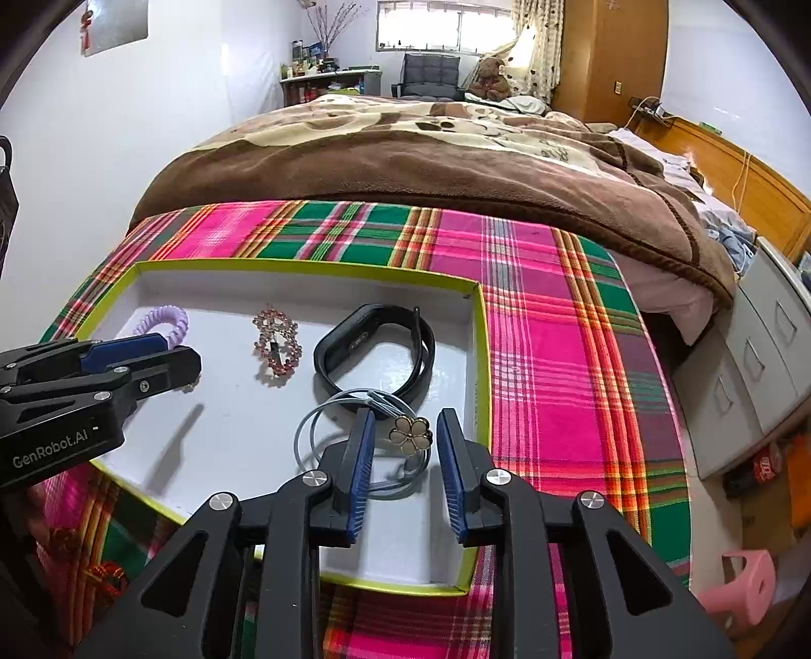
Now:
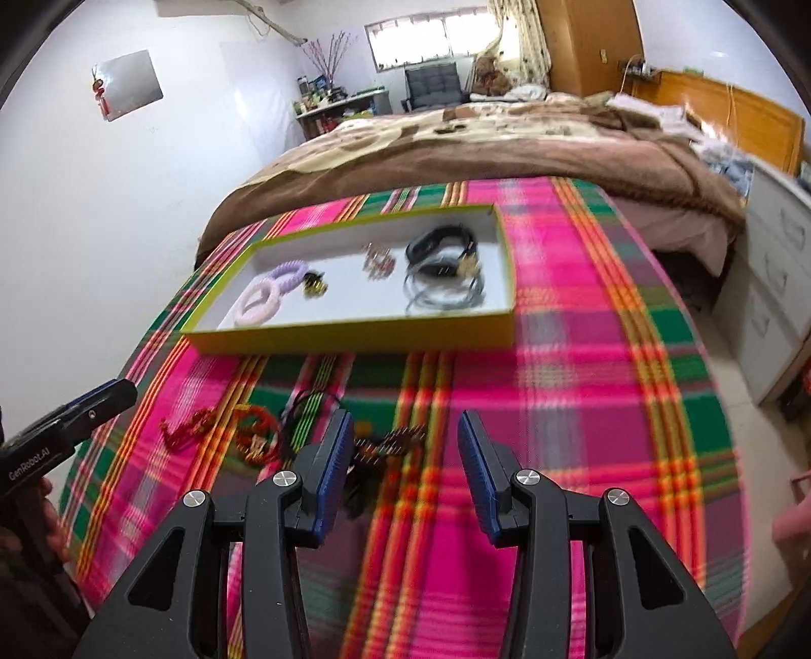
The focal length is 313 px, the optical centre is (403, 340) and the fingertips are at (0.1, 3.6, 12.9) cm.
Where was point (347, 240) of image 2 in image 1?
[247, 286]
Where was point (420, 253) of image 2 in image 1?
[340, 353]
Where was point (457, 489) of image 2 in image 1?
out of view
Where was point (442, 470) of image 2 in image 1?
out of view
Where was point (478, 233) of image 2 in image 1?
[439, 332]
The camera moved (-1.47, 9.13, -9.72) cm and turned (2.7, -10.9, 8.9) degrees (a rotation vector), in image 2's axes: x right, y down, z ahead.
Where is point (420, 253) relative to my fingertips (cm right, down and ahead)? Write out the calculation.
Match in image 1: (340, 353)
Lens distortion: small
Corrected for the turn = (340, 353) rotated by (-2.7, 10.9, -8.9) degrees = (404, 372)
Disparity in y = 372 - 253 = 119 px
Pixels from centre = 372 - 340 = 32 px
Depth = (focal length * move down - pixels from centre * move ahead) / disparity = (313 * 9.13 - 32 * (-9.72)) / 119 = (2857.69 - (-311.04)) / 119 = 3168.73 / 119 = 26.6 cm
Right of the camera ≈ 1.6 cm
Down from the camera ≈ -7.6 cm
From the fingertips = (right, down, depth) - fingertips = (1.6, -7.6, 26.6) - (0.1, 3.6, 12.9) = (1.5, -11.2, 13.7) cm
If I closed now, would that point be between the fingertips? no
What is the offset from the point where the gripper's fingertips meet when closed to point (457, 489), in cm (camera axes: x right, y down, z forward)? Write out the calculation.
Match in image 1: out of view, so can't triangulate
Depth by eye ≈ 13.5 cm
Right of the camera ≈ 2.6 cm
Down from the camera ≈ 7.1 cm
From the fingertips = (right, down, depth) - fingertips = (2.6, 7.1, 13.5) - (0.1, 3.6, 12.9) = (2.5, 3.5, 0.6) cm
If I closed now, would that point be between the fingertips? no
